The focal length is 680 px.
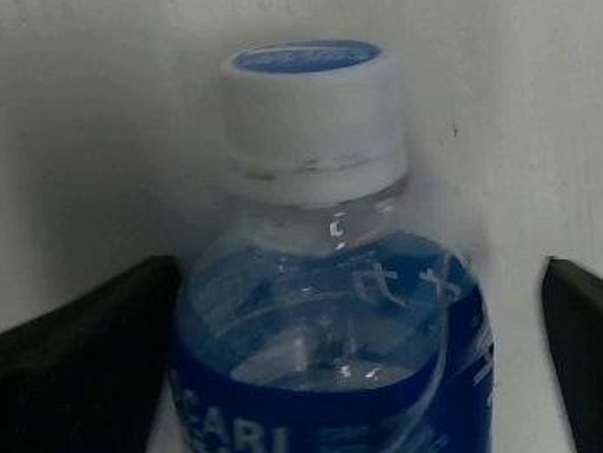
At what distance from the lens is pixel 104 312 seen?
4.50 inches

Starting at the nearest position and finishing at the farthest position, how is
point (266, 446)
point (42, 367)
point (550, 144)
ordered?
point (42, 367), point (266, 446), point (550, 144)

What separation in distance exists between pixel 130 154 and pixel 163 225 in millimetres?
18

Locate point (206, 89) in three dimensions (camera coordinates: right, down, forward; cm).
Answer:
(-1.9, -2.8, 14.0)

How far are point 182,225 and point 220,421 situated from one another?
0.162 feet

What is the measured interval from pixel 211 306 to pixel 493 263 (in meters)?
0.082

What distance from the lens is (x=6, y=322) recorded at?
153mm

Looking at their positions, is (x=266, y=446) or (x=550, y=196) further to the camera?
(x=550, y=196)

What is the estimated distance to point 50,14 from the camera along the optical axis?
0.128 meters

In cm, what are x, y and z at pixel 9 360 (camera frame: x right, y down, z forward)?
(-3.7, 1.7, 9.2)

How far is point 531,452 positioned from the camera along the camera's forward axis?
0.208 metres

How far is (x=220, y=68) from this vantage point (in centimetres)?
13.8

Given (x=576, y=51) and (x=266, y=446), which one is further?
(x=576, y=51)

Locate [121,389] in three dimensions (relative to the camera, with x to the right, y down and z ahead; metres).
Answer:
(-0.030, 0.027, 0.120)

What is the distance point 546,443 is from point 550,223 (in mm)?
76

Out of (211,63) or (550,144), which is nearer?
(211,63)

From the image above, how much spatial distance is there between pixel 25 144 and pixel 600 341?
112 millimetres

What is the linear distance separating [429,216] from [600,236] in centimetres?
5.1

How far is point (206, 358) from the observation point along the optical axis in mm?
118

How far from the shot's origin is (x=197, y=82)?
139 millimetres

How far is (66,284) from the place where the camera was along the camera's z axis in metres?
0.153

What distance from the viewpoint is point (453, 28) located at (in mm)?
145

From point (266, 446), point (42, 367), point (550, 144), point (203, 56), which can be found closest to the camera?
point (42, 367)
